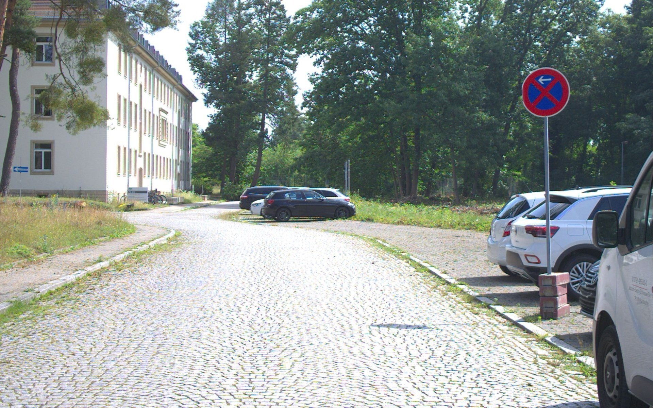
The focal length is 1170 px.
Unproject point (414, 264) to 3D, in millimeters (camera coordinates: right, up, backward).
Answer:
(1823, -1304, -23562)

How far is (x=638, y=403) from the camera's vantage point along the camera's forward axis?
737 cm

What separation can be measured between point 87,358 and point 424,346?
10.7 ft

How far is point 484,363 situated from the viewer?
10.5 metres

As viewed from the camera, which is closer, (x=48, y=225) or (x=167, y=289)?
(x=167, y=289)

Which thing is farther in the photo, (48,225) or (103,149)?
(103,149)

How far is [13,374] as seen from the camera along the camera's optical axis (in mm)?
9518

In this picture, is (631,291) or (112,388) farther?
(112,388)

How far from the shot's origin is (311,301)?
15475 mm

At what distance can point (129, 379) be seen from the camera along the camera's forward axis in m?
9.22

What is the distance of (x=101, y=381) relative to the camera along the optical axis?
9.06 m

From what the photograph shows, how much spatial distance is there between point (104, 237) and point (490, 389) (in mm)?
21365

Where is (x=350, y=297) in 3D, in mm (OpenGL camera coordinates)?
(361, -1339, -16043)

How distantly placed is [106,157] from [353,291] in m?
61.2

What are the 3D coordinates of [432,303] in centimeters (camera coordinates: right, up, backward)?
(145, -139, -1575)

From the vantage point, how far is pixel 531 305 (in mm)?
15965

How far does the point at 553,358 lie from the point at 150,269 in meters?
10.7

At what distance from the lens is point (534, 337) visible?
12926 millimetres

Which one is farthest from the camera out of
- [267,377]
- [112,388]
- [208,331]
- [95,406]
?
[208,331]

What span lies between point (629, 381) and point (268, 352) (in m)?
4.17

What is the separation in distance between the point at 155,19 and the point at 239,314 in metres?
36.7

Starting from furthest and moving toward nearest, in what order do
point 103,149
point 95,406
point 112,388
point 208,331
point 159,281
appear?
point 103,149 > point 159,281 > point 208,331 > point 112,388 > point 95,406

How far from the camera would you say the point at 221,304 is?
1490cm
